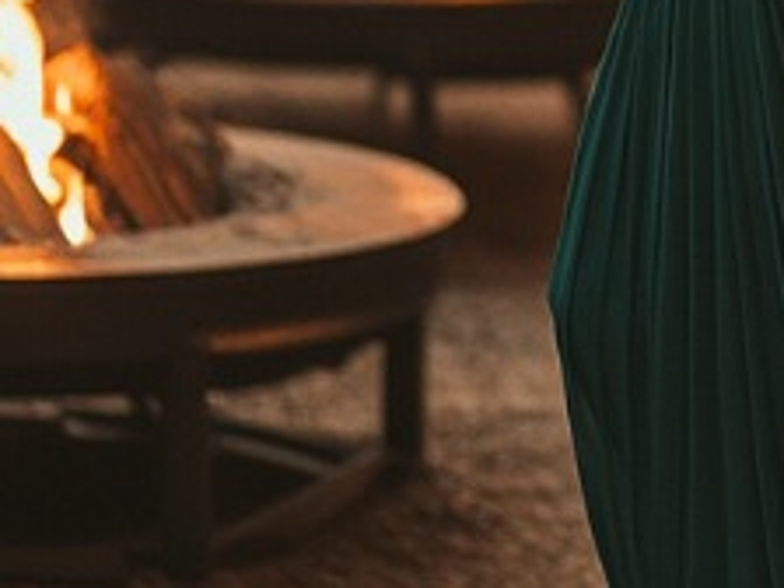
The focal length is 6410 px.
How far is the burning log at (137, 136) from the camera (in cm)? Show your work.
Edge pixels: (73, 44), (192, 224)
Real size ≈ 25.2 cm
Apparent size = √((192 - 73)² + (224 - 44)²) = 216 px
Depth = focal length · real size / apparent size = 6410 · 25.2 / 216 = 747.8 cm
